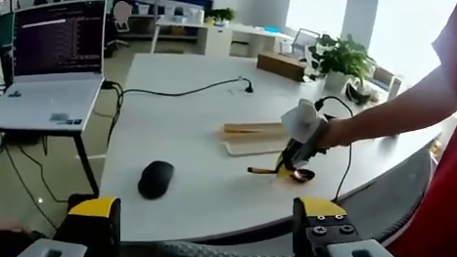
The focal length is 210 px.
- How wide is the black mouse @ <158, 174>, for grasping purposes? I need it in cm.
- Roughly 5.9 centimetres
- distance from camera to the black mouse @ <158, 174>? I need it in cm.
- Roughly 40.2 centimetres
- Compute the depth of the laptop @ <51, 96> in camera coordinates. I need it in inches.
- Roughly 17.0 inches
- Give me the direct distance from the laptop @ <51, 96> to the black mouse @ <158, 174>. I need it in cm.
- Roughly 36.9 centimetres
